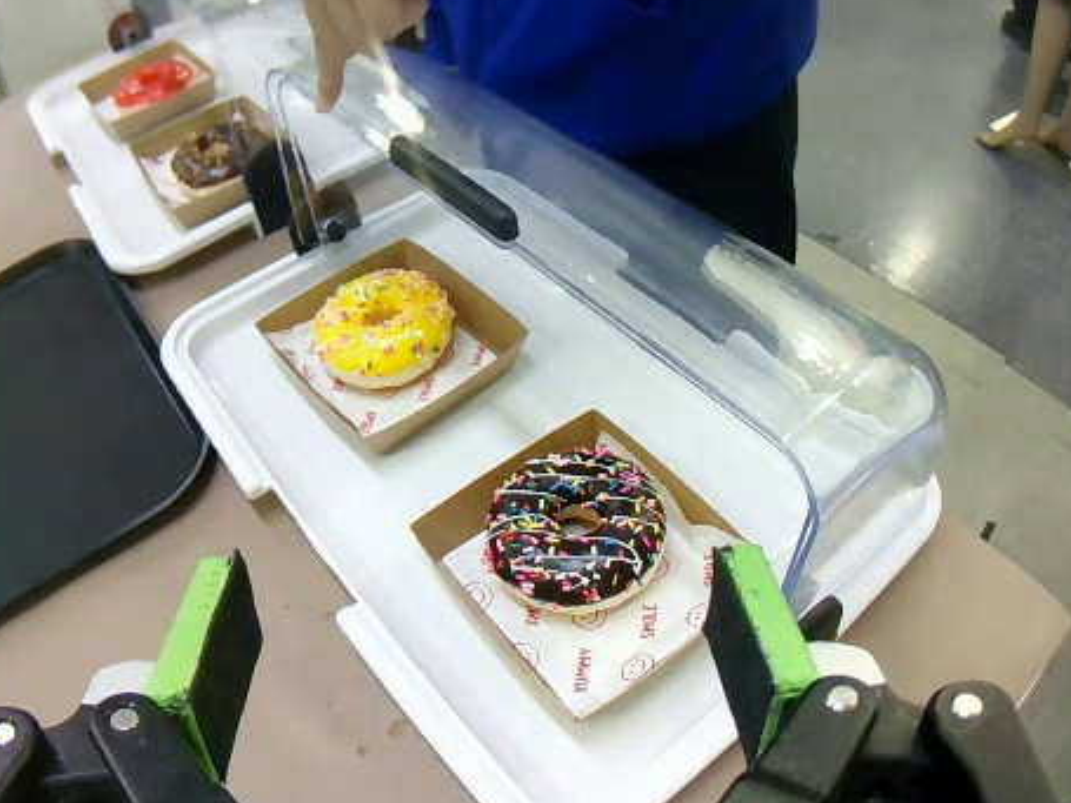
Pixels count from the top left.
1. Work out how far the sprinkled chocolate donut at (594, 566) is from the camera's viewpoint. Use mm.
406 mm.
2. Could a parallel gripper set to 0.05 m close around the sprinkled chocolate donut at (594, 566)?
Nope.
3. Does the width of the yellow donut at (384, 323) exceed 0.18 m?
Nope.
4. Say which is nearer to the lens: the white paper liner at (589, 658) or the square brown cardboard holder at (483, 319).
The white paper liner.
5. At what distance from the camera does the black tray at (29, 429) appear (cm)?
54.1 cm.
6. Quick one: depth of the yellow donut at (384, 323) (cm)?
54.8 cm.
